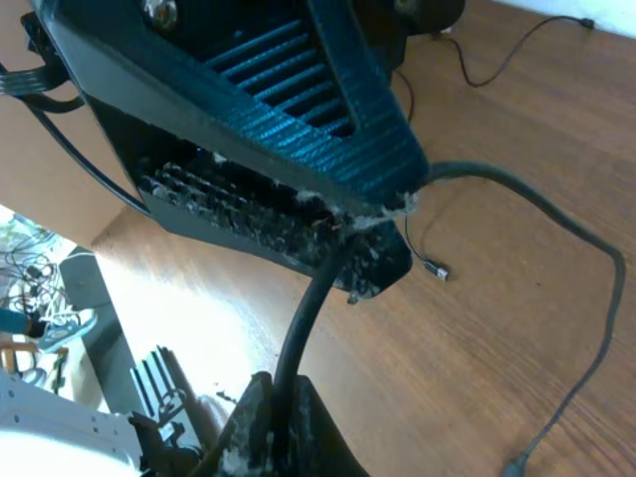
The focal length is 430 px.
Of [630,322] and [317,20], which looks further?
[630,322]

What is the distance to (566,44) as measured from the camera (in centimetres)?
59.9

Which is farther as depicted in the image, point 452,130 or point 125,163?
point 452,130

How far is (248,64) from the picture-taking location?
8.3 cm

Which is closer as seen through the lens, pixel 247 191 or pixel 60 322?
pixel 247 191

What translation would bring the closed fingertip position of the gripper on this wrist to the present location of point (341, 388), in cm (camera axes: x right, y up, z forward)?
(3.4, -14.5, 42.1)

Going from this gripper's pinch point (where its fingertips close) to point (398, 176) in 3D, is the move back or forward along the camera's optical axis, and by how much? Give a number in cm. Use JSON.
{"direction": "back", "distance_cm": 1.8}

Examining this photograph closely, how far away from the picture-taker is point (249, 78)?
0.082 m

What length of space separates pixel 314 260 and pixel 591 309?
0.445 metres

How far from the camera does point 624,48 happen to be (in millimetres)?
561

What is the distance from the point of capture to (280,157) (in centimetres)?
7.6

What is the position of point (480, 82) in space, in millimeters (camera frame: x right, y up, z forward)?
(231, 223, 631)

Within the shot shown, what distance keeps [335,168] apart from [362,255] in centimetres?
3.2

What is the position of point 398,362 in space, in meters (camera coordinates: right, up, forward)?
(0.091, -0.142, 0.502)

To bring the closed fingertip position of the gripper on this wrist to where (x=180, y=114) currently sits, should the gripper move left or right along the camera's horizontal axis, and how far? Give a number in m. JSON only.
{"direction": "left", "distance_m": 0.019}

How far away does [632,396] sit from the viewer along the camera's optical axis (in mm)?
404

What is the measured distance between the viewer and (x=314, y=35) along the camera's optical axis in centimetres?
8.6

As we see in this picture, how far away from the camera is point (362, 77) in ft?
0.270

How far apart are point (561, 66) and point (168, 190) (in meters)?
0.630

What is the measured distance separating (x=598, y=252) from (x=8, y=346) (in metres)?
2.330

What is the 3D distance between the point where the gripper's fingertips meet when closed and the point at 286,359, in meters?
0.011

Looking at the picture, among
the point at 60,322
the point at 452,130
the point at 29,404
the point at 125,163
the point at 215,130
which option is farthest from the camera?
the point at 60,322

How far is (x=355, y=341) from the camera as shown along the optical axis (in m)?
0.534

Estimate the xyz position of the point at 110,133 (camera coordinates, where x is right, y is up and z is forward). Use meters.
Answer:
(-0.053, 0.027, 0.106)

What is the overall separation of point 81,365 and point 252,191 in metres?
2.001

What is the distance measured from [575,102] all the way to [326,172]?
0.598 meters

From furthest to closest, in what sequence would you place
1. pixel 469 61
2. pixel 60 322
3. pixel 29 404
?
pixel 60 322 > pixel 469 61 > pixel 29 404
